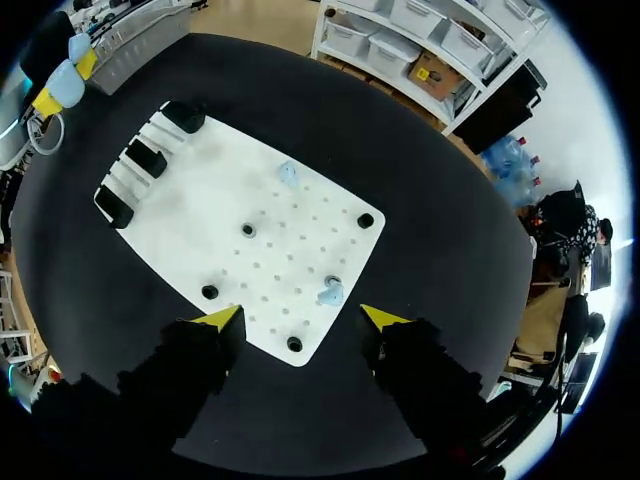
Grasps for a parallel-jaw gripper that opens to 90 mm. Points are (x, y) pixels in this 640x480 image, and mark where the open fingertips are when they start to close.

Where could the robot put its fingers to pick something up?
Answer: [[316, 314], [332, 268]]

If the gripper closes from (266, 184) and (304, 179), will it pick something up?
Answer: Yes

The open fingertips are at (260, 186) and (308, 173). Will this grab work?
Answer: Yes

